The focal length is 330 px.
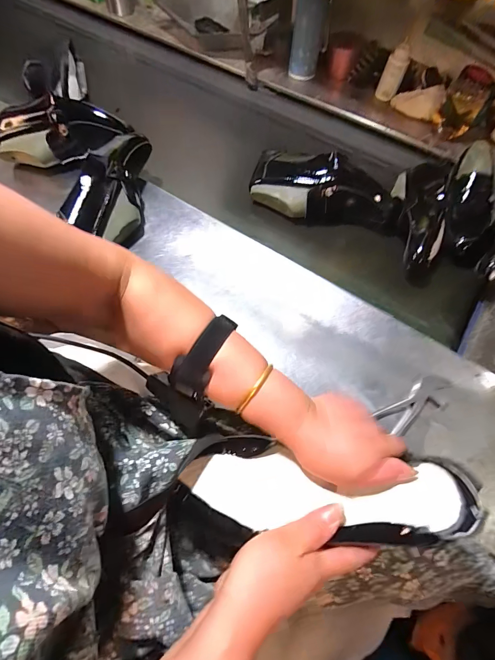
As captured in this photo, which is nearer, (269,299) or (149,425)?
(149,425)

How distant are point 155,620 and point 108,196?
0.564 m

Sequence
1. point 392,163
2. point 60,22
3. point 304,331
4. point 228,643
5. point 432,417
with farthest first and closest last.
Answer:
point 60,22
point 392,163
point 304,331
point 432,417
point 228,643

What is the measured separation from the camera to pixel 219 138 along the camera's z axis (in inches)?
44.55

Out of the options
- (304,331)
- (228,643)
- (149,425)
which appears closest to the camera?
(228,643)

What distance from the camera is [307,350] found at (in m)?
0.541

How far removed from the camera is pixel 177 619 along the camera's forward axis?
0.907 ft

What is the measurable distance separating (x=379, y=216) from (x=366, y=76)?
49.0 centimetres

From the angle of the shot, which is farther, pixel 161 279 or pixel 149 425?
pixel 149 425

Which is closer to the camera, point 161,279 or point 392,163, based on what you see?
point 161,279

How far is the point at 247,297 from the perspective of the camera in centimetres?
56.5

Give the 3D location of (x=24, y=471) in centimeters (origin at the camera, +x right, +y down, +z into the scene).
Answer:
(-11.4, 7.2, 17.0)

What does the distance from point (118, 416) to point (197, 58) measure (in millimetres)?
1036

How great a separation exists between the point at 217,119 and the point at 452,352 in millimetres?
986

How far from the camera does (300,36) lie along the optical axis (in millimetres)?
867

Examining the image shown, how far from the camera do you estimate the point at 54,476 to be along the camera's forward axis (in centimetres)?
18.8

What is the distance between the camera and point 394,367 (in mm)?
506

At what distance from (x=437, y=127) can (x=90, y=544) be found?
1.027 meters

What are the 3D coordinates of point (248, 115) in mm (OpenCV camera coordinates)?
(2, -627, 975)

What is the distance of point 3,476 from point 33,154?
0.671m

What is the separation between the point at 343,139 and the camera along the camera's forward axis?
0.859 meters

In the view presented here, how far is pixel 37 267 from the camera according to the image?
0.214 metres

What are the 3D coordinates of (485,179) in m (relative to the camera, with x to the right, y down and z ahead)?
(0.451, -0.285, 0.634)
